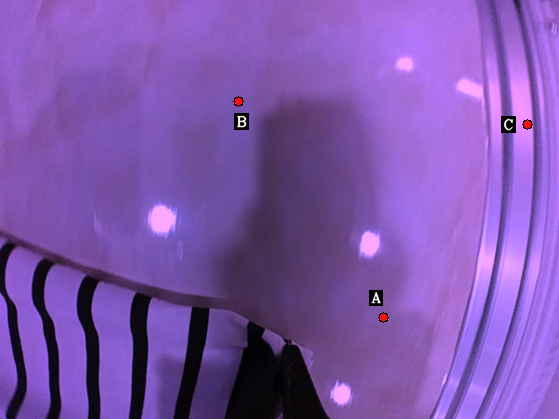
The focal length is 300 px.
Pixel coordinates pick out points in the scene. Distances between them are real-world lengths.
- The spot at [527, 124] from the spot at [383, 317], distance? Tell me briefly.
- Around 12.4 cm.
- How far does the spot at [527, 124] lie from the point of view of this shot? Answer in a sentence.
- The camera is 11.3 cm from the spot at [527, 124].
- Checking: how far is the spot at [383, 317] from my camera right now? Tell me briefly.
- Approximately 10.4 cm.
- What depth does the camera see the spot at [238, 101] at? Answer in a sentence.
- The camera is 9.3 cm from the spot at [238, 101].
